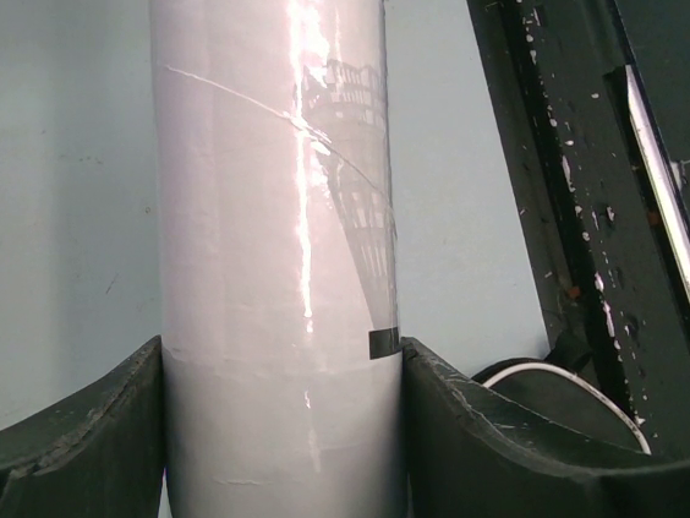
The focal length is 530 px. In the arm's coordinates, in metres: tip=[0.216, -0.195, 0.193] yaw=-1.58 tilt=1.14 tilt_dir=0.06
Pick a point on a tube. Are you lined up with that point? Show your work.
Tube: pixel (274, 191)
Spot straight below the gripper: (288, 348)
Error right in the picture: about 0.006 m (as if seen from straight overhead; perspective puts the point's pixel left of the landing spot)
Error up in the picture: about 0.025 m
Picture right, in the arm's axes = (cos(yaw), sin(yaw)) = (cos(-1.58), sin(-1.58)) = (-0.009, -1.000)
Picture up, in the arm's axes = (-sin(yaw), cos(yaw)) = (1.000, -0.009)
Move = error right * picture right + error up * picture up = 0.006 * (-0.009, -1.000) + 0.025 * (1.000, -0.009) = (0.025, -0.006) m
Target = tip + move = (0.216, -0.195) + (0.025, -0.006) = (0.241, -0.201) m
Distance to move = sqrt(0.025^2 + (-0.006)^2) = 0.026 m
Lined up (within 0.02 m)? 0.026 >= 0.02, so no
